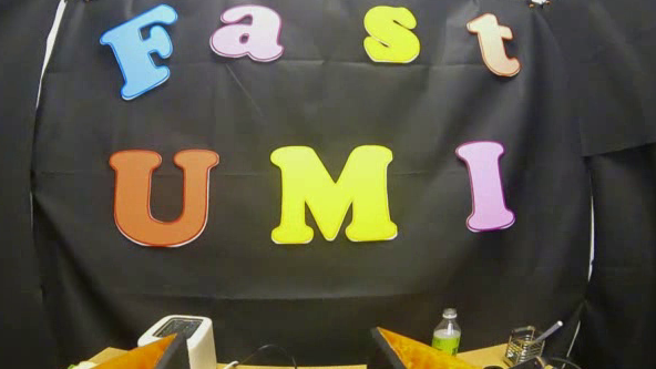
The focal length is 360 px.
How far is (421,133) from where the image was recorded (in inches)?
37.99

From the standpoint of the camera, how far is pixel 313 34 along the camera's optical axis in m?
0.996

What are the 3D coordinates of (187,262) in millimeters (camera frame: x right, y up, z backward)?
(-354, -227, -834)

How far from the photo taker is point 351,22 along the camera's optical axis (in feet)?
3.359

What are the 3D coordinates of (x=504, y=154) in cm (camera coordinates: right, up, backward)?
(52.2, 9.8, -94.8)

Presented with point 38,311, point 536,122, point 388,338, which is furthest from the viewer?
point 536,122

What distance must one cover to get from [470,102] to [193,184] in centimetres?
83.8

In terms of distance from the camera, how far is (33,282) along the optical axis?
0.699m

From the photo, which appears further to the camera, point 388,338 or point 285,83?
point 285,83

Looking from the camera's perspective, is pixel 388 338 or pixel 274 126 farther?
pixel 274 126

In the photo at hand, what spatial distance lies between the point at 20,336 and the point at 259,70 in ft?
3.651

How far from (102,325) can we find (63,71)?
2.975ft

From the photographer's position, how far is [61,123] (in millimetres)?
830

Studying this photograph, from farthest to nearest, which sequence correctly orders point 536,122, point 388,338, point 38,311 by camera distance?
point 536,122 > point 38,311 > point 388,338

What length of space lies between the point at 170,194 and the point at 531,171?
103.7 centimetres

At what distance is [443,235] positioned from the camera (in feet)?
2.977

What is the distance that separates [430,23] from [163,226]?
3.618 feet

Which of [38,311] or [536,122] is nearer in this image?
[38,311]

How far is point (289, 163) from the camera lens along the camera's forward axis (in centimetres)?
91.2

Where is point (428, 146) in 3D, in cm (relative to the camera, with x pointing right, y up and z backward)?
(28.1, 11.7, -95.6)

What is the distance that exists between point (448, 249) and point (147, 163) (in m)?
0.848

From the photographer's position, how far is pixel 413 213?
920 mm

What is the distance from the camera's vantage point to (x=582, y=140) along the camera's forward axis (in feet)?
3.093
